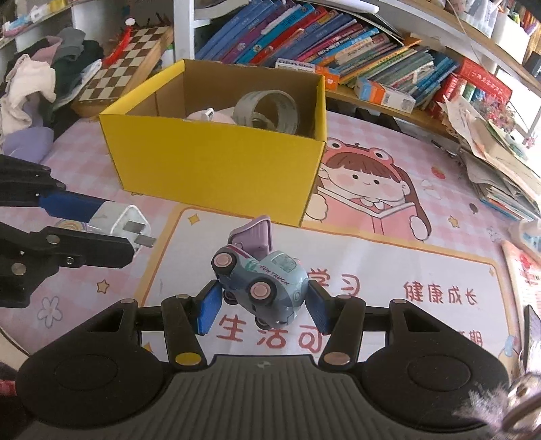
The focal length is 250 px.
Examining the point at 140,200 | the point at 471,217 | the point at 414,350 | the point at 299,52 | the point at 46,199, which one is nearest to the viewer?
the point at 414,350

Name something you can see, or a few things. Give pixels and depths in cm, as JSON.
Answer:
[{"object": "box", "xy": [216, 162], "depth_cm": 24.0}]

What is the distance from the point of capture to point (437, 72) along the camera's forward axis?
430 mm

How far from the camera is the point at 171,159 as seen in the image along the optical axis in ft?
0.810

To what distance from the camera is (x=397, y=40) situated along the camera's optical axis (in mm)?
408

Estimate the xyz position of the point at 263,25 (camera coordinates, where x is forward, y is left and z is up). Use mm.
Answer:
(450, -5, 462)

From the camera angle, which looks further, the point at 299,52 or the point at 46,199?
the point at 299,52

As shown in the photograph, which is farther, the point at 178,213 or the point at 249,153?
the point at 178,213

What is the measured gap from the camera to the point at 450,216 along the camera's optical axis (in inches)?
13.42

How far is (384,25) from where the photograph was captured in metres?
0.398

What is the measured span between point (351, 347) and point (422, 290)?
0.260 meters

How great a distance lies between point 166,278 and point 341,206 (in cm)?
23.3

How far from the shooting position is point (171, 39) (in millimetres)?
480

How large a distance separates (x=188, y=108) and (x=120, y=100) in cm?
19.4

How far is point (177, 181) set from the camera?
27.2 cm

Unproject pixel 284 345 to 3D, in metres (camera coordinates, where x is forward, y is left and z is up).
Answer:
(0.210, -0.021, -0.108)

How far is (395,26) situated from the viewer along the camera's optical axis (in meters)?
0.438

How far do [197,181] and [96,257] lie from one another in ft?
0.554
